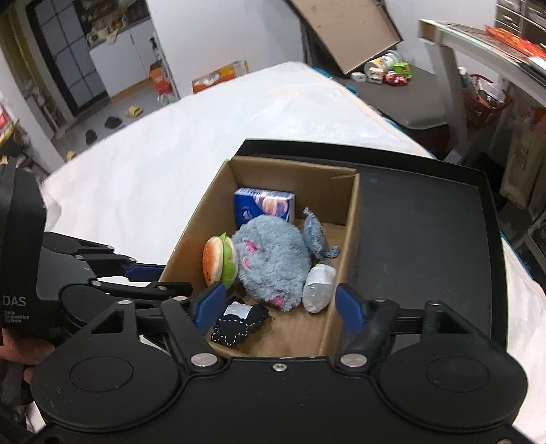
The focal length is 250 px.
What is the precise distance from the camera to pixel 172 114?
2.058 ft

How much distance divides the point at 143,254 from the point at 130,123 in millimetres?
1826

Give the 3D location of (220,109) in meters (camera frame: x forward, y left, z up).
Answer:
(0.582, 0.148, 0.293)

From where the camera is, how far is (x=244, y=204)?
31.1 centimetres

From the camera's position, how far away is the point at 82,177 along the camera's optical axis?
54.7 cm

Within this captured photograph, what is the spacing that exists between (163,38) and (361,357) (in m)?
1.71

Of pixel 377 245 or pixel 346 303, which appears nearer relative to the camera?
pixel 346 303

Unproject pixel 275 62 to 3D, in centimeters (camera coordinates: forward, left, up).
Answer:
(149.3, 2.2, 112.9)

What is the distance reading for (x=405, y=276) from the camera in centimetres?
27.9

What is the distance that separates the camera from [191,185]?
429 millimetres

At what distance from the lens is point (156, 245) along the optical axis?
0.36m

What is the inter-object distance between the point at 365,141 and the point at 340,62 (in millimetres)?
401

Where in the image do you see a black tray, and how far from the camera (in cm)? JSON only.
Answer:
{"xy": [427, 222], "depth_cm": 31.3}

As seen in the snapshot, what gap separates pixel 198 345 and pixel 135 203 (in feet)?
1.48

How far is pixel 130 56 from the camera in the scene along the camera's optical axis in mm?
1830

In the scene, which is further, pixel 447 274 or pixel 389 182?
pixel 389 182

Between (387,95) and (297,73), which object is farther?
(297,73)

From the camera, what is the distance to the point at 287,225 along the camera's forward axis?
0.874 feet
